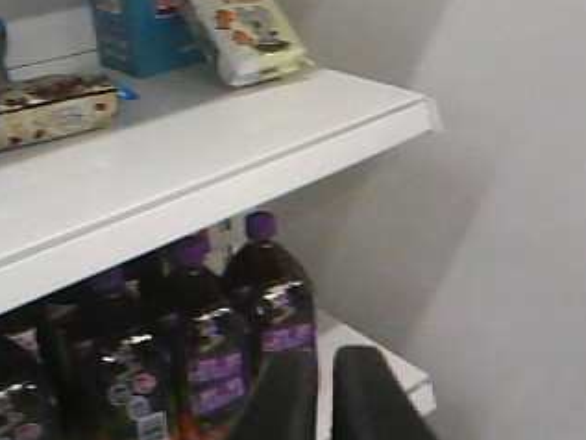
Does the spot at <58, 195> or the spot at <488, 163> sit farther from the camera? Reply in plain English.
The spot at <488, 163> is further away.
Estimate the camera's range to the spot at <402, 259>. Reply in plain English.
I'd say 125.4 cm.
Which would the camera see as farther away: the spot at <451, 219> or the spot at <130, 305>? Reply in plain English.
The spot at <451, 219> is the more distant one.
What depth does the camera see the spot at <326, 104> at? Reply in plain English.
I'd estimate 87.2 cm.
